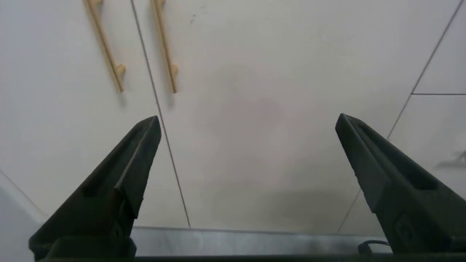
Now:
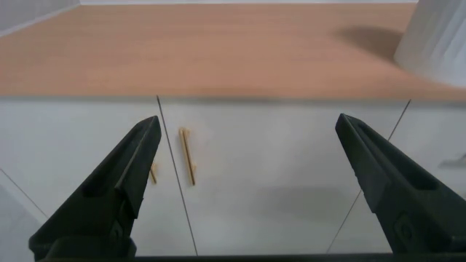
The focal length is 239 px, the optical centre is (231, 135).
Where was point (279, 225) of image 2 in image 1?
[292, 176]
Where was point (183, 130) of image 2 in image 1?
out of view
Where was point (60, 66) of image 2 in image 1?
out of view
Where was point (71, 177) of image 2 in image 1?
[10, 96]
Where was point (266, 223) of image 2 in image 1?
[275, 172]
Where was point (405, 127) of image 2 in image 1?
out of view
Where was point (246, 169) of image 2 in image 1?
[250, 70]
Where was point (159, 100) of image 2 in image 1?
out of view
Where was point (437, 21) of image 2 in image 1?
out of view
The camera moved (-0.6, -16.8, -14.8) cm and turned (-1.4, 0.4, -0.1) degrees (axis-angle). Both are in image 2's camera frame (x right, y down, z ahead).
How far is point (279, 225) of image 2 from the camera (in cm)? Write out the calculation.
In image 1: (292, 176)
Lens distortion: small
Without the rotation = (292, 176) rotated by (1.4, -0.4, 0.1) degrees = (290, 170)
Shift in y = 170 - 225 = -55 px
Pixels from centre = 170 - 135 = 35 px
Depth = (focal length * move down - pixels from centre * move ahead) / shift = (239 * (-16.8) - 35 * (-14.8)) / (-55) = (-4015.2 - (-518)) / (-55) = -3497.2 / (-55) = 63.6 cm
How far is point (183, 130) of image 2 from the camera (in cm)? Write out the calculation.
In image 1: out of view, so can't triangulate
Depth by eye ~ 39.6 cm
